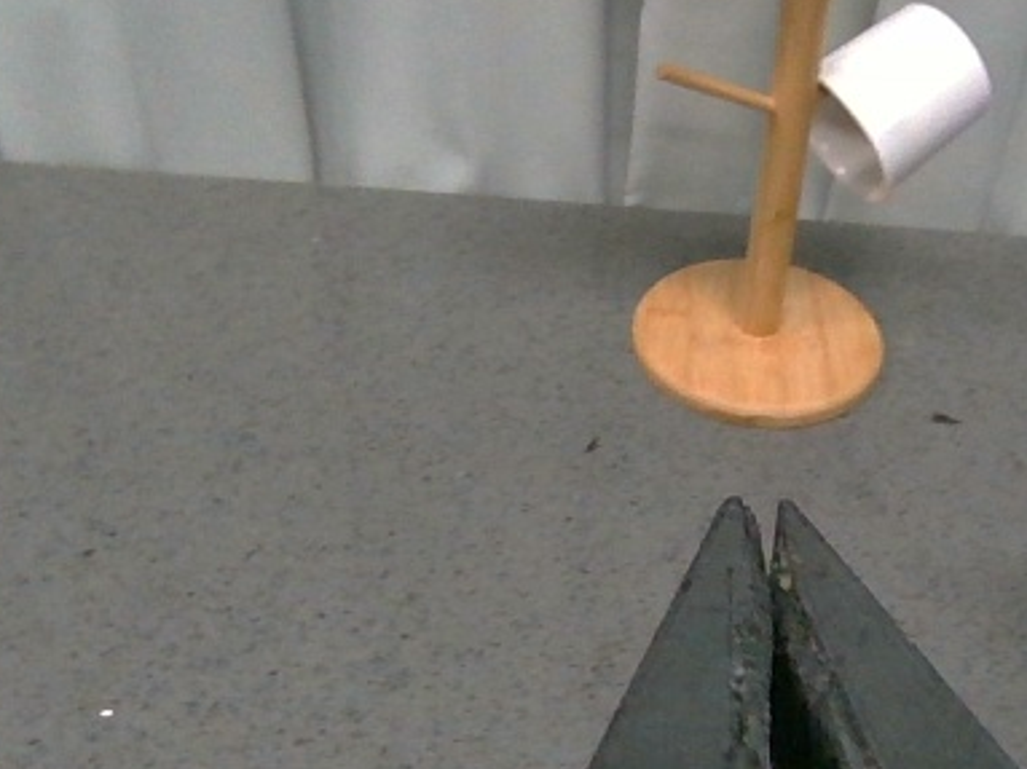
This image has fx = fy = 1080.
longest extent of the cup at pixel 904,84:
3.6 in.
